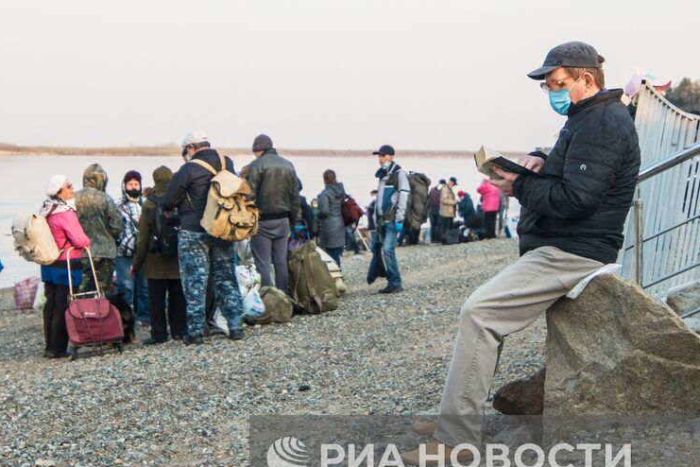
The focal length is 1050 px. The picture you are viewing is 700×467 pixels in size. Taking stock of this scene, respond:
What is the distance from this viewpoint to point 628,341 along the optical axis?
16.3ft

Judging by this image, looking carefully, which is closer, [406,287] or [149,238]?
[149,238]

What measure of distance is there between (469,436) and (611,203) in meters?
1.21

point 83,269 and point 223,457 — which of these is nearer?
point 223,457

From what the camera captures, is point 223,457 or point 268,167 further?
point 268,167

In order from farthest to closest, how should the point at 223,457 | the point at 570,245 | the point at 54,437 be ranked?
the point at 54,437 > the point at 223,457 > the point at 570,245

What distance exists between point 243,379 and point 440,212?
69.5ft

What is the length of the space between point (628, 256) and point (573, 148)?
12.7ft

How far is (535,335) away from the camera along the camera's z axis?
28.1 ft

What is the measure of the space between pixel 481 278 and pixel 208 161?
6.59m

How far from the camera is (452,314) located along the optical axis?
36.9ft

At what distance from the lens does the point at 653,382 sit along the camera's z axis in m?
5.01

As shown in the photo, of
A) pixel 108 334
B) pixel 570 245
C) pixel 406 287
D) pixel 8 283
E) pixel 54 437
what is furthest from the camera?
pixel 8 283

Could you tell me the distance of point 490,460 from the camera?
502 centimetres

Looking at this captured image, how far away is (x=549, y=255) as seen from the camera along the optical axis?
4705 millimetres

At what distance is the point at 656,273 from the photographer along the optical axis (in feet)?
25.7

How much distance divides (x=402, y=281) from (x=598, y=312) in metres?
12.2

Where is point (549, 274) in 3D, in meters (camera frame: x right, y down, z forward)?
(0.86, 0.18, 4.69)

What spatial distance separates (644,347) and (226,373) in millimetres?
4399

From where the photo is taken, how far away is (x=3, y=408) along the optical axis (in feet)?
27.1

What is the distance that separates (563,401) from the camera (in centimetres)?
507

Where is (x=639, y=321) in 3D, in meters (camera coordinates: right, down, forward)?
(1.31, 0.40, 4.94)

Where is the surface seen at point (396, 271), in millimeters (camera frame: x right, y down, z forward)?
(615, 514, 14346)
